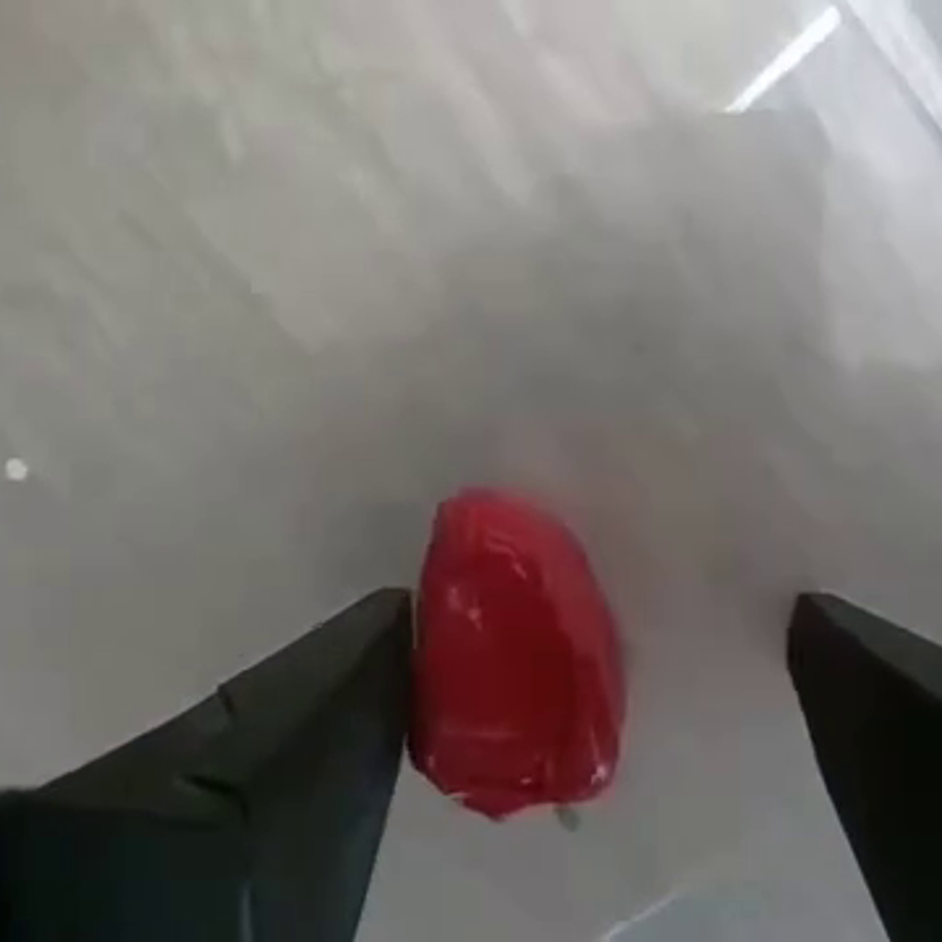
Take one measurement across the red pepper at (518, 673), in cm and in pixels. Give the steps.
Actual span ~ 3.6 cm
Opposite edges: (514, 813), (524, 499)
Span in the image = sqrt((524 - 514)**2 + (813 - 499)**2) = 314 px
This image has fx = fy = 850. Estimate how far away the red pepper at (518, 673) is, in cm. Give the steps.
Depth = focal length * actual span / span in the image = 850 * 3.6 / 314 = 9.7 cm
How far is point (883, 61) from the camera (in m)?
0.087
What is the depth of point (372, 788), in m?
0.085
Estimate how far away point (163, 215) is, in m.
0.105
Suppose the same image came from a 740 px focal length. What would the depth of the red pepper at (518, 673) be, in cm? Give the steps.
Depth = focal length * actual span / span in the image = 740 * 3.6 / 314 = 8.5 cm
